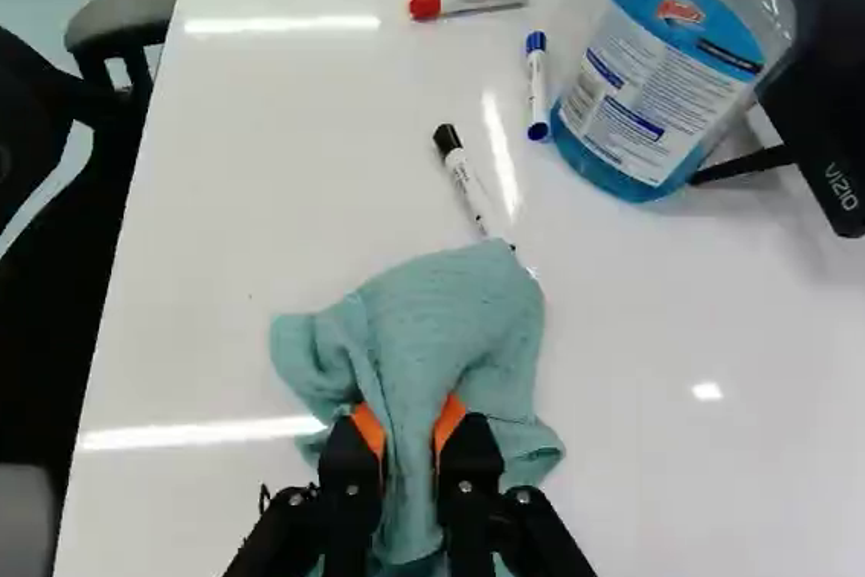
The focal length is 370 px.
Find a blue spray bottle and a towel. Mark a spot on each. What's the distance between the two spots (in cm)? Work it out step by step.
Blue spray bottle: pixel (652, 92), depth ≈ 21.0 cm
Towel: pixel (438, 321), depth ≈ 14.8 cm
Difference in the image plane ≈ 19.0 cm
Depth difference = 21.0 - 14.8 = 6.2 cm
Total distance = √(difference in the image plane² + depth difference²) = √(19.0² + 6.2²) = 20.0 cm
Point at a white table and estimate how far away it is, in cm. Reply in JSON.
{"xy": [257, 193], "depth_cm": 26.8}
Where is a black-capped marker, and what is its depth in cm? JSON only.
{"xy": [464, 177], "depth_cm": 27.0}
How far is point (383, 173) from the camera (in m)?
0.278
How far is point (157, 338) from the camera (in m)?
0.225
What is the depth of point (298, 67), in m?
0.320
